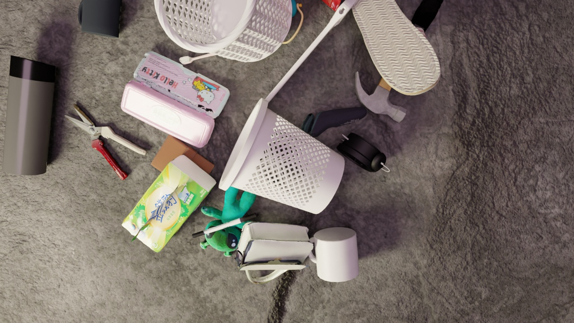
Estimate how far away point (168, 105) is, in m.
0.84
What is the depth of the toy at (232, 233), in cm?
91.0
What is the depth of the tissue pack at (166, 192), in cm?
86.0
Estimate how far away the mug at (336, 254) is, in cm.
90.3
